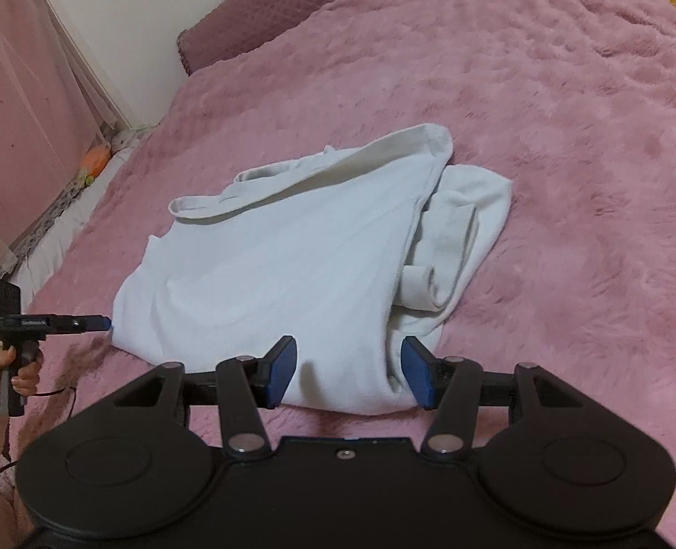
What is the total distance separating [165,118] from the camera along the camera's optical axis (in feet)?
3.86

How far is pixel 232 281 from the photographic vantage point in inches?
9.76

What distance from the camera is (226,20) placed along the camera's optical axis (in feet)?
4.14

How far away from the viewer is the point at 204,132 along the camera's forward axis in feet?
3.32

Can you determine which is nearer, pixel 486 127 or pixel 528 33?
pixel 486 127

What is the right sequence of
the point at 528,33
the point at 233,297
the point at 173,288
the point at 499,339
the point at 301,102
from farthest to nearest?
1. the point at 301,102
2. the point at 528,33
3. the point at 173,288
4. the point at 233,297
5. the point at 499,339

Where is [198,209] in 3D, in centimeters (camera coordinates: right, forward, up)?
(-16.8, 38.0, 7.8)

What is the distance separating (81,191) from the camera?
1175 mm

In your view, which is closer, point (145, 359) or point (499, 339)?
point (499, 339)

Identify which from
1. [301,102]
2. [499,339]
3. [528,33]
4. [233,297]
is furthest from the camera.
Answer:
[301,102]

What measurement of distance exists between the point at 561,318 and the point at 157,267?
38.3 centimetres

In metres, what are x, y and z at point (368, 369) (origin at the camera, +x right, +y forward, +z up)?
(0.013, 0.142, -0.041)

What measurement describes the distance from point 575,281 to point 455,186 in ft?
0.36

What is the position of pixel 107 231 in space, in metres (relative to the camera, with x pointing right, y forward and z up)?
(-0.689, 0.833, 0.126)

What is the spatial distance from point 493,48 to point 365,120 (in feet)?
0.96

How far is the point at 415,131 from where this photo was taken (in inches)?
10.71

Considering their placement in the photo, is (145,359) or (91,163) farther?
(91,163)

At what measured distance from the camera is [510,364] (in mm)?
145

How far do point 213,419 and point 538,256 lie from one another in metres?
0.22

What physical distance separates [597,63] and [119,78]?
1.89 metres

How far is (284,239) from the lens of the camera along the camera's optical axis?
0.25 m

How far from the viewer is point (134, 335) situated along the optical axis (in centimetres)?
29.0

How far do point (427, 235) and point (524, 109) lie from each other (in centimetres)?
21.0
